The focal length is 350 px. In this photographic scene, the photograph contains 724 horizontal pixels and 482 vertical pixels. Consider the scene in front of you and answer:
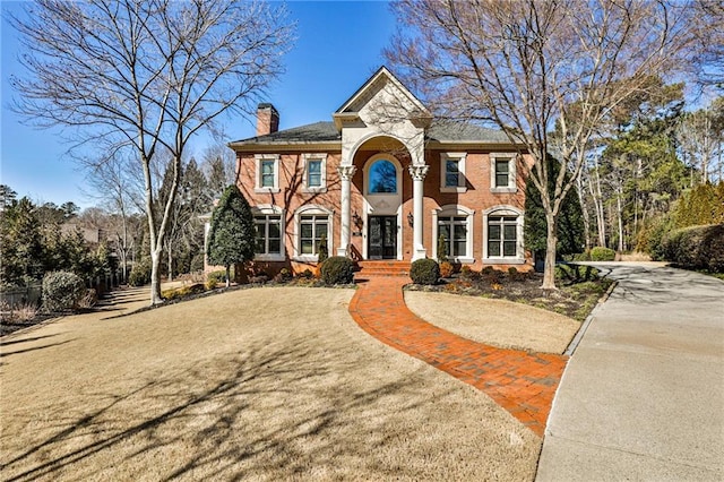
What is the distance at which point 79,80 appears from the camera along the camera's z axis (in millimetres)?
11961

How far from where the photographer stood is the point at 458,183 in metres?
16.3

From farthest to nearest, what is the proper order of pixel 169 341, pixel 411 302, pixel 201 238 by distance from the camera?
pixel 201 238 → pixel 411 302 → pixel 169 341

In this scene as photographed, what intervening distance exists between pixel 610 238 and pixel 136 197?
44.6 m

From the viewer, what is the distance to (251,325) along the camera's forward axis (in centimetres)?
788

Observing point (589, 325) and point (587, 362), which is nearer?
point (587, 362)

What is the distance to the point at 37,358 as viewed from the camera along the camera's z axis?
7.04m

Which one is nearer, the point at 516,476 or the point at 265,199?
the point at 516,476

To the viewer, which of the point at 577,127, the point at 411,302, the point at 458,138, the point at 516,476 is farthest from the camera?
the point at 458,138

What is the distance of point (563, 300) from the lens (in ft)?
33.3

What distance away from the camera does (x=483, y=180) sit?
16.2 metres

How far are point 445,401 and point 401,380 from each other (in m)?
0.73

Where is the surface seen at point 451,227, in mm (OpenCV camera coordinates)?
(4234, -612, 16266)

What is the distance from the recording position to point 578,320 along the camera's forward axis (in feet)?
26.7

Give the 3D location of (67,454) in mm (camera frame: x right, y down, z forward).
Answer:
(-2940, 2127, 3447)

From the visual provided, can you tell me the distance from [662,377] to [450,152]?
13.0 metres

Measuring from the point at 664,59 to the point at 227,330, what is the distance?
1393cm

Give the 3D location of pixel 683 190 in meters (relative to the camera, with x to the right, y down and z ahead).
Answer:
(26.12, -4.09, 28.05)

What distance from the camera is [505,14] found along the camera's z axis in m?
10.1

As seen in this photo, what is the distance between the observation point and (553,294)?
10.8m

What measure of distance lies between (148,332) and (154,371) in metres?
3.37

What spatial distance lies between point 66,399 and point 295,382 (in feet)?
10.2
